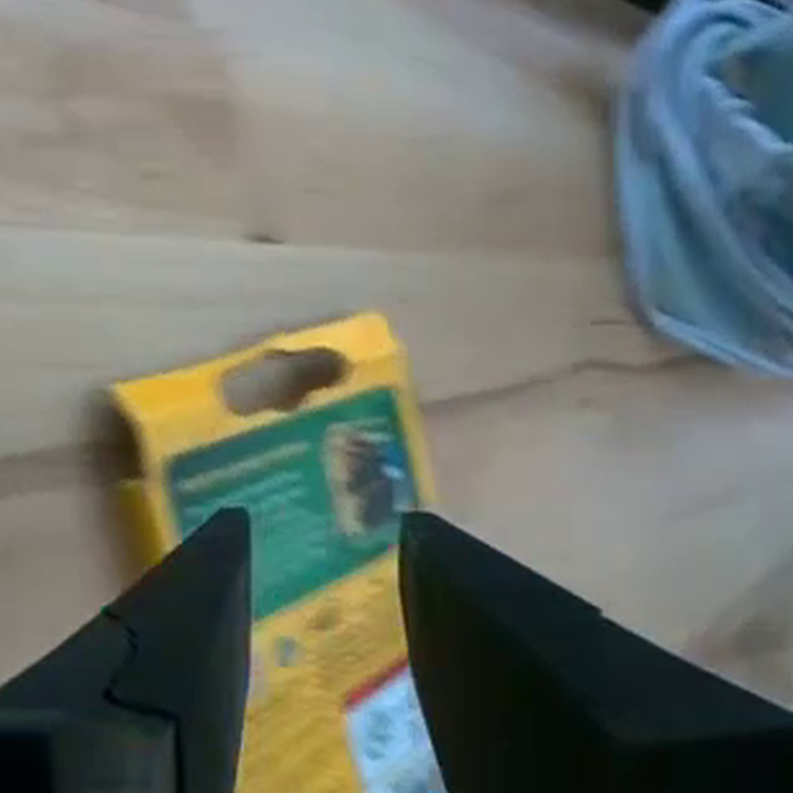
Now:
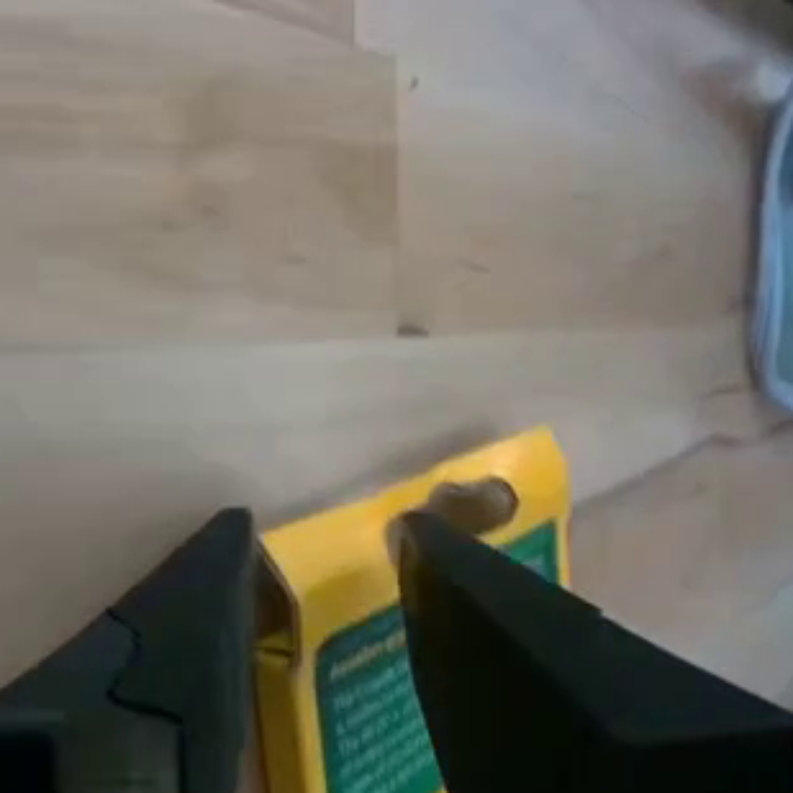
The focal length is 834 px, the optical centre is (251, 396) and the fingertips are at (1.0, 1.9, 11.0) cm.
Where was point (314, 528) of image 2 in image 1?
[161, 381]
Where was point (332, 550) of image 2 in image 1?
[176, 397]
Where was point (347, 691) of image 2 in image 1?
[199, 503]
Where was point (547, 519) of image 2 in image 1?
[382, 384]
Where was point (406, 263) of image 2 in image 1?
[252, 184]
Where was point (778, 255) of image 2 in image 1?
[638, 204]
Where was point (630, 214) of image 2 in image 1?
[473, 164]
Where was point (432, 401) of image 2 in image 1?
[280, 294]
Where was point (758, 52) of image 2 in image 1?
[589, 42]
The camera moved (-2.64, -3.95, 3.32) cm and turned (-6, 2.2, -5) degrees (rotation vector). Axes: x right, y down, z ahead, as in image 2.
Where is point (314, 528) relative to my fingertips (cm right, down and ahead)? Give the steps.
In image 1: (161, 381)
Lens distortion: small
With the camera's turn undone = (161, 381) rotated by (6, -2.2, 5) degrees = (133, 284)
Shift in y = 284 - 528 = -244 px
Pixels from centre = 284 - 396 = -112 px
Depth = (focal length * move down - pixels from centre * move ahead) / shift = (834 * (-3.95) - (-112) * 3.32) / (-244) = (-3294.3 - (-371.84)) / (-244) = -2922.46 / (-244) = 12.0 cm
Right of the camera = (x - centre x) * depth / focal length = (314 - 251) * 12.0 / 834 = 0.9 cm
Down from the camera = (y - centre y) * depth / focal length = (528 - 396) * 12.0 / 834 = 1.9 cm
From the fingertips = (right, down, depth) - fingertips = (0.9, 1.9, 12.0) - (1.0, 1.9, 11.0) = (-0.1, 0.0, 1.0) cm
Between the fingers? maybe
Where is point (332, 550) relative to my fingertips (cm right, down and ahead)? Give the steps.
In image 1: (176, 397)
Lens distortion: small
With the camera's turn undone = (176, 397) rotated by (6, -2.2, 5) degrees = (147, 301)
Shift in y = 301 - 550 = -249 px
Pixels from centre = 301 - 396 = -95 px
Depth = (focal length * move down - pixels from centre * move ahead) / shift = (834 * (-3.95) - (-95) * 3.32) / (-249) = (-3294.3 - (-315.4)) / (-249) = -2978.9 / (-249) = 12.0 cm
Right of the camera = (x - centre x) * depth / focal length = (332 - 251) * 12.0 / 834 = 1.2 cm
Down from the camera = (y - centre y) * depth / focal length = (550 - 396) * 12.0 / 834 = 2.2 cm
From the fingertips = (right, down, depth) - fingertips = (1.2, 2.2, 12.0) - (1.0, 1.9, 11.0) = (0.2, 0.3, 1.0) cm
Between the fingers? maybe
